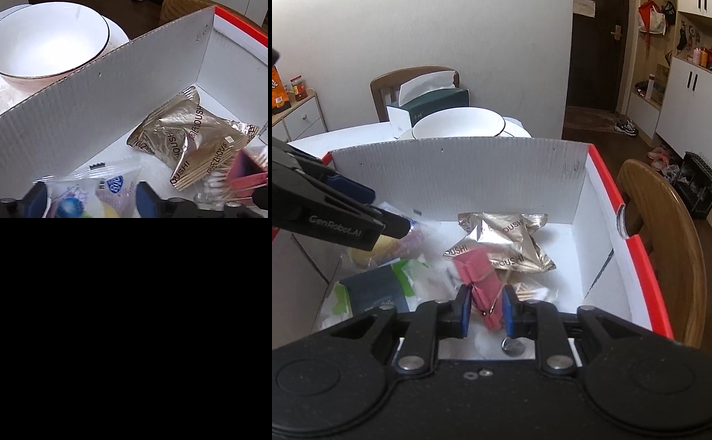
**Question:** What's the camera depth reading for the red-rimmed box @ [253, 31]?
**Answer:** around 21.8cm

**Question:** Depth check: is the white bowl @ [45, 41] in front of the grey corrugated wall @ [67, 122] from the camera's point of view?
**Answer:** no

**Question:** Judging from the image, how far is the white bowl @ [45, 41] from the red-rimmed box @ [253, 31]?
**Answer:** around 20.0cm

**Question:** How far into the scene is the spot at pixel [93, 205], counting from the camera?
**Answer:** around 14.9cm

**Question:** Is it the case that the spot at pixel [210, 109] is closer to the camera than the spot at pixel [137, 3]?
**Answer:** yes

**Question:** Which lies at a shorter distance from the camera: the spot at pixel [90, 140] or the spot at pixel [141, 115]?
**Answer:** the spot at pixel [90, 140]

**Question:** farther from camera: the spot at pixel [161, 103] than the spot at pixel [129, 66]?
**Answer:** yes

**Question:** Now find how far the spot at pixel [93, 205] is from the grey corrugated wall @ [67, 122].
**Answer:** around 6.1cm

